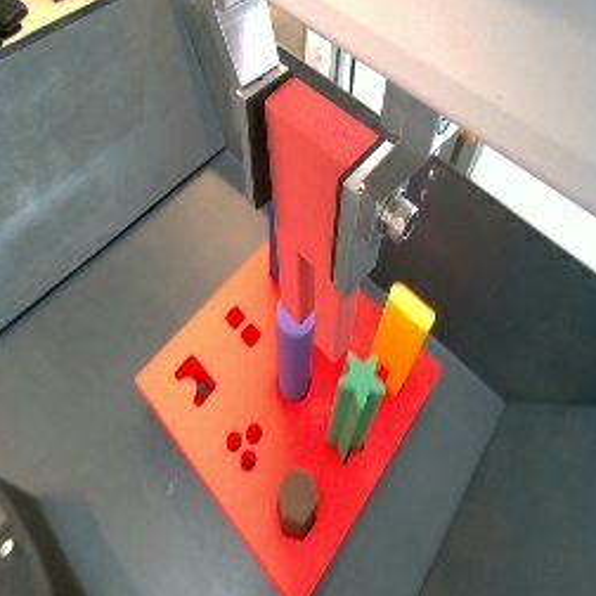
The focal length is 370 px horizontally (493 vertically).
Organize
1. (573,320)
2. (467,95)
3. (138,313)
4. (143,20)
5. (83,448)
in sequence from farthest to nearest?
(143,20), (138,313), (83,448), (573,320), (467,95)

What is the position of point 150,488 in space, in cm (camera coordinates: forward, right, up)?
(38.1, -15.5, -15.0)

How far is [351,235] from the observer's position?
0.391 ft

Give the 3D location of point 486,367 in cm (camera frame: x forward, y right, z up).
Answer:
(43.7, 22.2, -6.2)

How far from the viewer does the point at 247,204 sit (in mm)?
555

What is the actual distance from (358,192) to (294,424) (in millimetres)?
285

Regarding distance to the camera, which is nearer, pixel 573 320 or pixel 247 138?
pixel 247 138

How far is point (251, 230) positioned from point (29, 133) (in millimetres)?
298

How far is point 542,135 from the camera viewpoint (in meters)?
0.06

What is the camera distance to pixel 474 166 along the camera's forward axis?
451mm

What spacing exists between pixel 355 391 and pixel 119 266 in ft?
1.23

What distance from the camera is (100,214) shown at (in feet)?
1.65

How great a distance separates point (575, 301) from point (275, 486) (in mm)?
305

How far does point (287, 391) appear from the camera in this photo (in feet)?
1.19

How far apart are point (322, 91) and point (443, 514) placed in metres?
0.38

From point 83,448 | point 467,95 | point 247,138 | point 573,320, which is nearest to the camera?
point 467,95

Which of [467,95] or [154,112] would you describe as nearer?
[467,95]

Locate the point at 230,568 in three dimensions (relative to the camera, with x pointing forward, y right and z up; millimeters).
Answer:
(354, -65, -197)

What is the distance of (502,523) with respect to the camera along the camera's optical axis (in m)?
0.34

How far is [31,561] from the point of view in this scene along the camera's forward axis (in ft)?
0.98

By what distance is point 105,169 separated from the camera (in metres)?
0.51

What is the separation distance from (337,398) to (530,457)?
0.23 m

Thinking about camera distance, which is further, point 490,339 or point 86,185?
point 86,185
